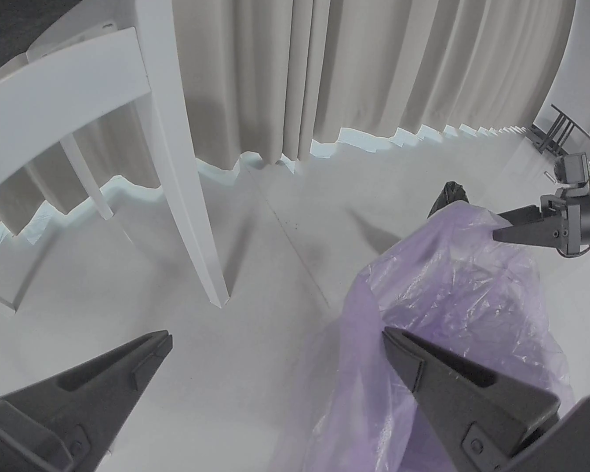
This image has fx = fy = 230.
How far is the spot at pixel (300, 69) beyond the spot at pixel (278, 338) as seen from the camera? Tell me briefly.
The gap is 0.066 meters.
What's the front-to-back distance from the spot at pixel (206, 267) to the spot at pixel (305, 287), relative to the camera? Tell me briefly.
Approximately 0.165 meters.
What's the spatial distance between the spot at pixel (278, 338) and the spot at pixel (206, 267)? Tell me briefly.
I'd say 0.186 meters.
